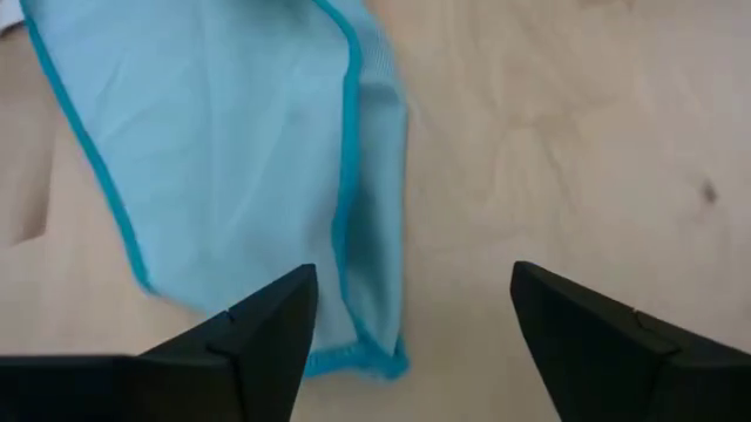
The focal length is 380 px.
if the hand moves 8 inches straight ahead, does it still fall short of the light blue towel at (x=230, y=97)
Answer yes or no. No
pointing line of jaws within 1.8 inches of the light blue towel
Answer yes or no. No
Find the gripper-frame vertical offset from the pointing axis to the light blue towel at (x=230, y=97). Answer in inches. Up by 1.7 inches
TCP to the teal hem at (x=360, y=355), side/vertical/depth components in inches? Left by 0.7 inches; down by 1.7 inches; forward by 0.7 inches
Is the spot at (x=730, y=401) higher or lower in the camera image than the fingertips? Lower
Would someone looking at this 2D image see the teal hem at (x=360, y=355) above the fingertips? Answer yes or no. No
